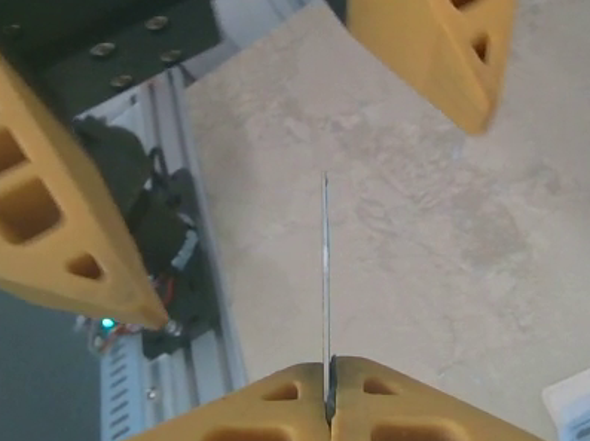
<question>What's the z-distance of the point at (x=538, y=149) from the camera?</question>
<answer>400 millimeters</answer>
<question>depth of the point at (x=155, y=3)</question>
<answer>152 millimeters</answer>
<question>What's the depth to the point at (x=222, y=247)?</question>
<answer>520 millimeters</answer>
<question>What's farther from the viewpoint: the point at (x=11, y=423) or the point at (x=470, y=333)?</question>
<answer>the point at (x=11, y=423)</answer>
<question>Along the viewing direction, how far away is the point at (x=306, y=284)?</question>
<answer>445 millimeters</answer>
